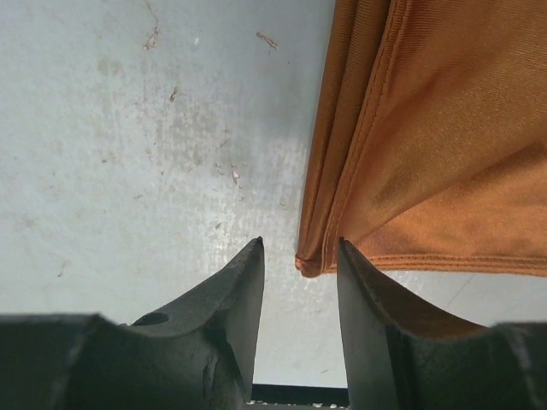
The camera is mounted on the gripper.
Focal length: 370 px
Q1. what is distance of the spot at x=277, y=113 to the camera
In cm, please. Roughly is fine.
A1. 13cm

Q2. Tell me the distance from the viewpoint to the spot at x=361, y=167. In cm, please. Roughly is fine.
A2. 14cm

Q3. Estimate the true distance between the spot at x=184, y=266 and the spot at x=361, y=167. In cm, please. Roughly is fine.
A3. 10cm

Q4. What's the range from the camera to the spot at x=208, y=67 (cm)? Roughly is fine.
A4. 12cm

